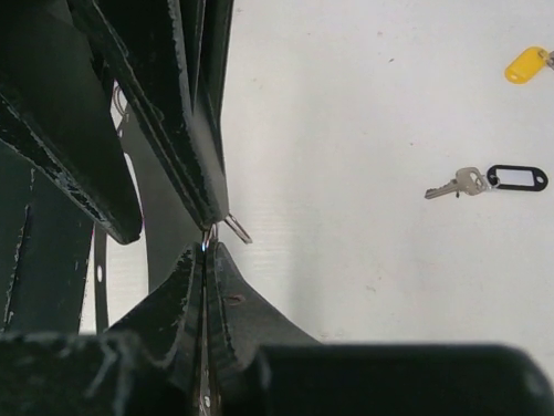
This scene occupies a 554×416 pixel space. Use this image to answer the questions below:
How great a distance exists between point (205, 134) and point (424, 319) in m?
0.302

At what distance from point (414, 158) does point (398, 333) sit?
0.502 ft

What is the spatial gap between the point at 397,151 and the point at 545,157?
4.91 inches

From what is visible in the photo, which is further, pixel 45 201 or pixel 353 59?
pixel 353 59

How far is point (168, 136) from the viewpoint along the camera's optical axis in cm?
11.5

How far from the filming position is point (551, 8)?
51.5 cm

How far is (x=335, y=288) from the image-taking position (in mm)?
386

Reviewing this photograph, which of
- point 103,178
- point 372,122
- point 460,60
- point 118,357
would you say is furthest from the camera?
point 460,60

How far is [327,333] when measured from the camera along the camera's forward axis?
37.2cm

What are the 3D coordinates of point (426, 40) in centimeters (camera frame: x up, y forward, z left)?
(16.6, 49.2, -14.5)

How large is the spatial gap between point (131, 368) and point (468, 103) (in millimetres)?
480

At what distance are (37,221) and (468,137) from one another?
1.276 ft

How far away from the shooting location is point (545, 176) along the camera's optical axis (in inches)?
17.12

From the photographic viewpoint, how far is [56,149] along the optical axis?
112 mm

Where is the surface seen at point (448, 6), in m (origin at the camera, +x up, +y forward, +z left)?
(0.208, 0.512, -0.173)

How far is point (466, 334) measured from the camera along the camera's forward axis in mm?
379

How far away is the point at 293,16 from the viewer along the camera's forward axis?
0.499 meters

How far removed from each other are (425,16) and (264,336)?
19.73 inches

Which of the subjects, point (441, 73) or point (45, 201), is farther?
point (441, 73)

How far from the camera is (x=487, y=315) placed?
38.6 cm

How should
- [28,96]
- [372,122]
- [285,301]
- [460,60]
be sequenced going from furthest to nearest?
[460,60]
[372,122]
[285,301]
[28,96]

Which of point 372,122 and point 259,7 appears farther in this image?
point 259,7

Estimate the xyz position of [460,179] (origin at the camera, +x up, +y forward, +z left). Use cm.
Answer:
(2.4, 43.0, -15.3)
